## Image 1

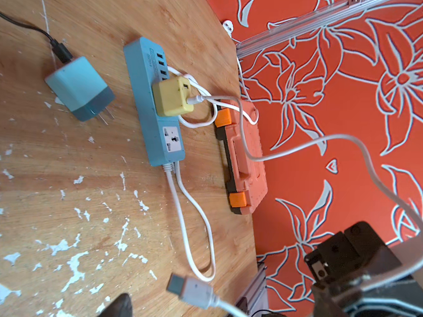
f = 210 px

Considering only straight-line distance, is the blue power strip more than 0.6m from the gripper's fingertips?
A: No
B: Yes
A
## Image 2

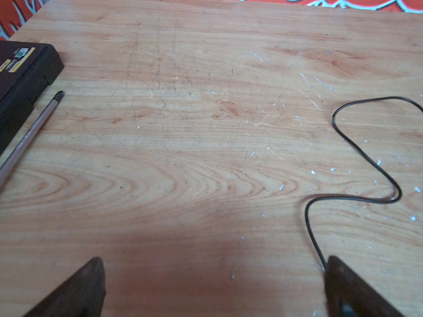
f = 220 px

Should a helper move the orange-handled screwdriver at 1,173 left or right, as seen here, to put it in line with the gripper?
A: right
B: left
A
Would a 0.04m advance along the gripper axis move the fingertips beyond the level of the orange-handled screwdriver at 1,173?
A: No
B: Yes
A
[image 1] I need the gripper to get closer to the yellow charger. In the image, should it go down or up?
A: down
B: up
B
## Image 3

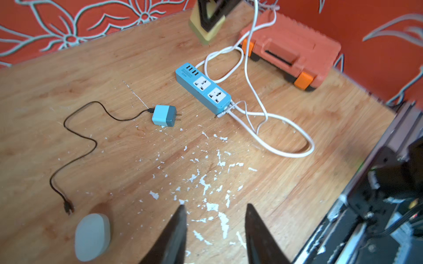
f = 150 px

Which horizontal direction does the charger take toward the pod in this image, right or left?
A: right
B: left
B
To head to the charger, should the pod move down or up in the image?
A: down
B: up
B
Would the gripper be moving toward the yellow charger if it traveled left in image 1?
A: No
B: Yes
B
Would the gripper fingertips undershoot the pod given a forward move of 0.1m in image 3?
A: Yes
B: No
B
